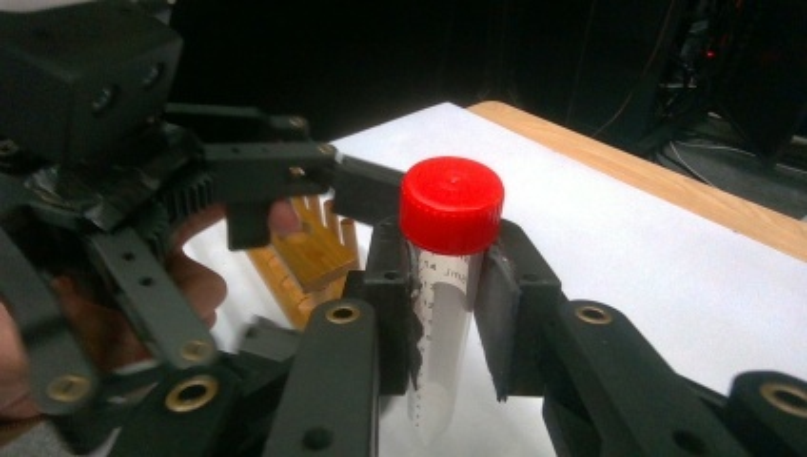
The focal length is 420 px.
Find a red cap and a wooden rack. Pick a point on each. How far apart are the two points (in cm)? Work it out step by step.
Red cap: pixel (452, 208), depth ≈ 6.7 cm
Wooden rack: pixel (309, 254), depth ≈ 24.4 cm
Offset across the image ≈ 6.6 cm
Depth offset = 24.4 - 6.7 = 17.7 cm
Distance = √(offset across the image² + depth offset²) = √(6.6² + 17.7²) = 18.9 cm
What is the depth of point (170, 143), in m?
0.144
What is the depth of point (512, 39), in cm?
151.7
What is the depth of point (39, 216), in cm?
11.1
